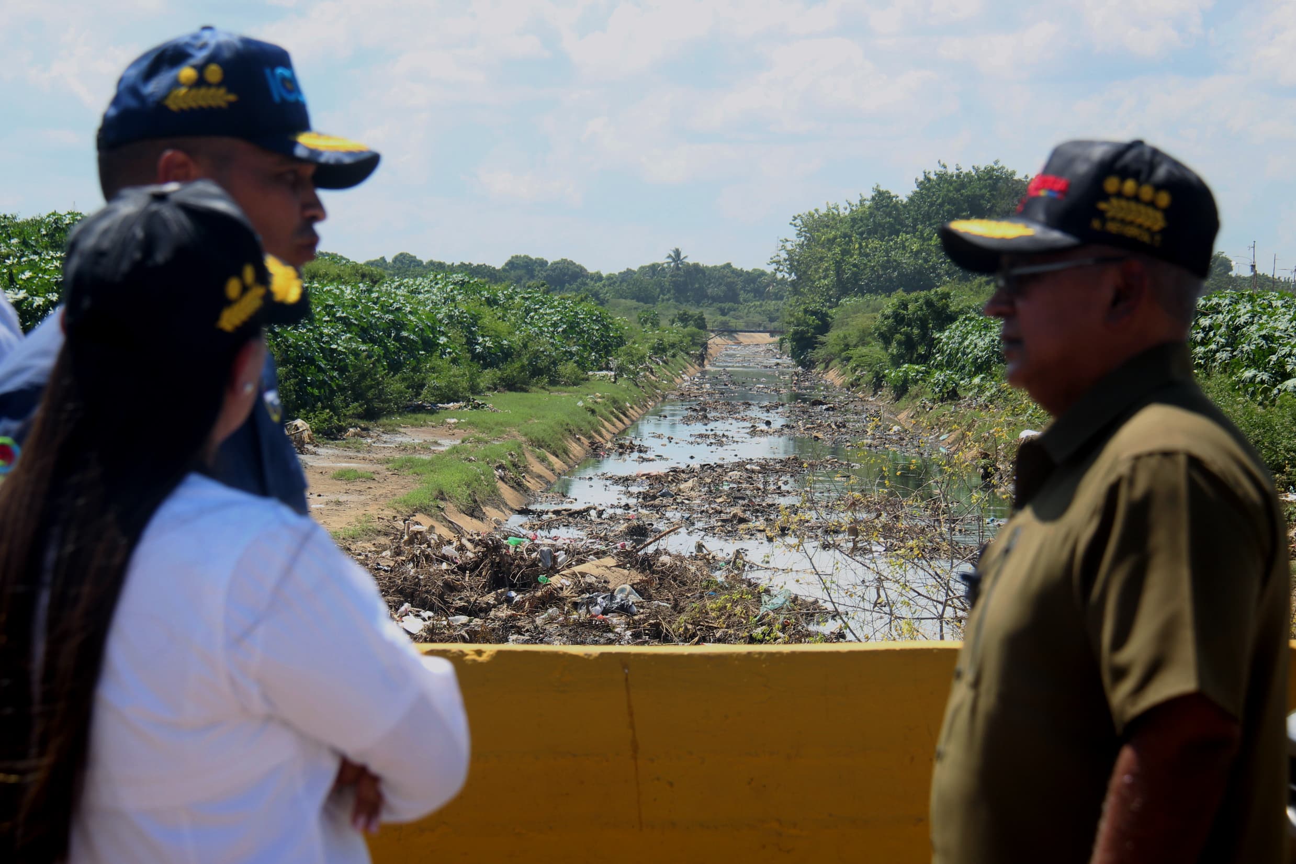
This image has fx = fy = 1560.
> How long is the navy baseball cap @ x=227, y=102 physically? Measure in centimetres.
26.1
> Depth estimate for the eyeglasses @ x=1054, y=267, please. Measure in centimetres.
148.4
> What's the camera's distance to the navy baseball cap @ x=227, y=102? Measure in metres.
1.529
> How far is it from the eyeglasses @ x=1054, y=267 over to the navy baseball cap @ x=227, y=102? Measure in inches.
32.1
